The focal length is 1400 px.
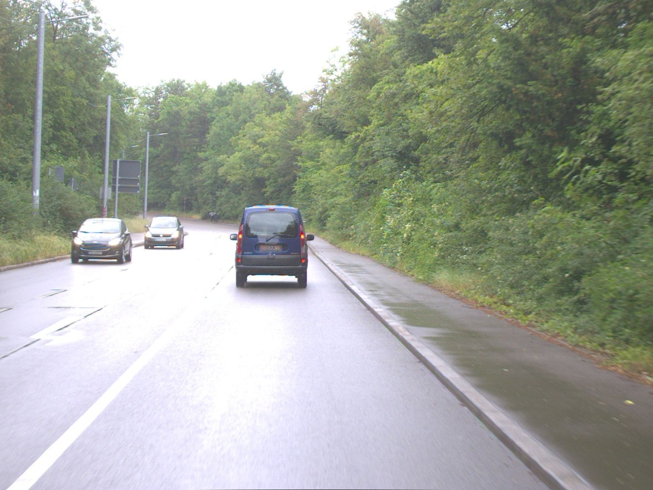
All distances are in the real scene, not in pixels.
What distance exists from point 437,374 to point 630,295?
2.10 m

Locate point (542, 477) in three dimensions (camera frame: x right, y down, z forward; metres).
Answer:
(1.32, 1.41, 8.56)

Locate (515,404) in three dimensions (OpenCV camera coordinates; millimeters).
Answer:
(1499, 1260, 11137)

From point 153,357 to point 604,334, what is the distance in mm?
5694

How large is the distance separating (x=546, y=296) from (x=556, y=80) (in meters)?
3.21

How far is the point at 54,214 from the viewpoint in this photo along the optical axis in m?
47.1

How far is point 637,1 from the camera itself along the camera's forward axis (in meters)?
19.0

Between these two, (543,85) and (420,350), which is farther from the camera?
(543,85)

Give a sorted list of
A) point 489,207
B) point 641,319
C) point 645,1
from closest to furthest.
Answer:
point 641,319 < point 645,1 < point 489,207

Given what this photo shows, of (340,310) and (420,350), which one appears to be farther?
(340,310)

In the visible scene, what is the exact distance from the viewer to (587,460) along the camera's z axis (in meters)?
8.61

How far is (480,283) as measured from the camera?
93.7ft

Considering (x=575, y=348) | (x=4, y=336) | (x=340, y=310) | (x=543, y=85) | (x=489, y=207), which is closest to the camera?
(x=575, y=348)

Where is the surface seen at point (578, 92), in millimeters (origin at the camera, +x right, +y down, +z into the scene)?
(3491, -2088, 19383)

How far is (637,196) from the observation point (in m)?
18.0

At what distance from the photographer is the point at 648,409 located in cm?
1137

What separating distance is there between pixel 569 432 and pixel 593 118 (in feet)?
38.8

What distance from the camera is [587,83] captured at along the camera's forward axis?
19147mm

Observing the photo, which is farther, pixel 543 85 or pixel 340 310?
pixel 340 310

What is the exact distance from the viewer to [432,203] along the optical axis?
3938cm

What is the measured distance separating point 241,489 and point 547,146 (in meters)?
12.9

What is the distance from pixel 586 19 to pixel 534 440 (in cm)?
1191

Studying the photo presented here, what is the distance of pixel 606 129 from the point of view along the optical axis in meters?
18.2
